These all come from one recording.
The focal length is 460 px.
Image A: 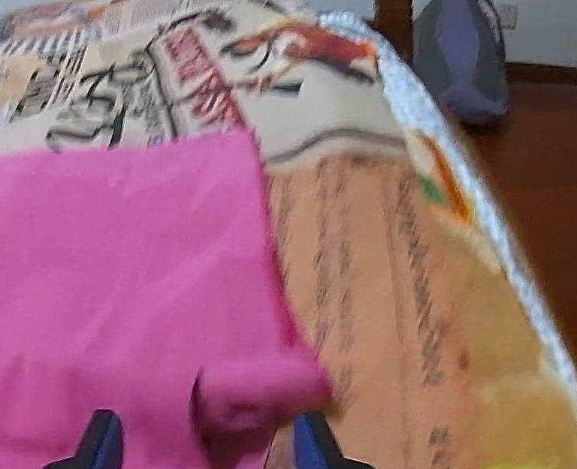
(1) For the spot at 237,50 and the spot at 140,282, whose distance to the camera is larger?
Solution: Of the two, the spot at 237,50 and the spot at 140,282, the farther is the spot at 237,50.
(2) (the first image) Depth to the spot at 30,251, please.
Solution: The camera sees the spot at 30,251 at a depth of 22.7 centimeters.
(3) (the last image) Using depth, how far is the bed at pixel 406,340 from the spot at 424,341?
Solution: The actual distance between the bed at pixel 406,340 and the spot at 424,341 is close to 0.9 centimeters.
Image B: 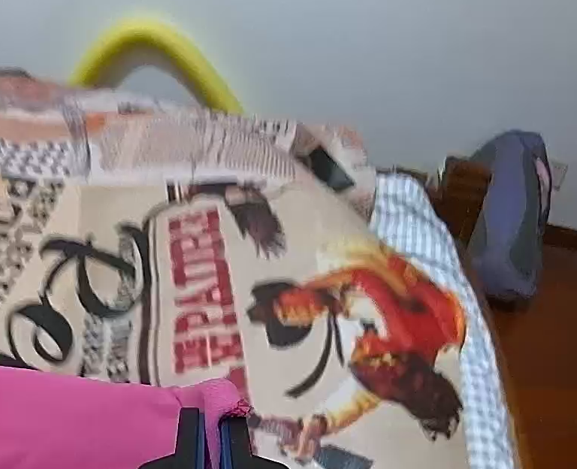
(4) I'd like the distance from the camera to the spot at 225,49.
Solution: The picture puts the spot at 225,49 at a depth of 115.7 centimeters.
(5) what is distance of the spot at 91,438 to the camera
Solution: Seen from the camera, the spot at 91,438 lies at a depth of 12.2 centimeters.
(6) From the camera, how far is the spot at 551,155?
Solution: Measured from the camera, the spot at 551,155 is 129.7 centimeters away.
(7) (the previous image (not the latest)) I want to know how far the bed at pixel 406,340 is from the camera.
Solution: The depth at the bed at pixel 406,340 is 20.5 centimeters.
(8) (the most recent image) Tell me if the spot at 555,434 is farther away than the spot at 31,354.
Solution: yes
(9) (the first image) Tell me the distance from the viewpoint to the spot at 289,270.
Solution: As far as I can tell, the spot at 289,270 is 23.5 centimeters from the camera.
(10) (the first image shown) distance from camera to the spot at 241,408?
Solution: Along the camera's viewing axis, the spot at 241,408 is 15.5 centimeters out.
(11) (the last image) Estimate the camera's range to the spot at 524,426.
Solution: Measured from the camera, the spot at 524,426 is 86.4 centimeters away.
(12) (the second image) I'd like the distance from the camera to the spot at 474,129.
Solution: Measured from the camera, the spot at 474,129 is 126.9 centimeters away.
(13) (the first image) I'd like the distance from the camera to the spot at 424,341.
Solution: The spot at 424,341 has a depth from the camera of 20.5 centimeters.
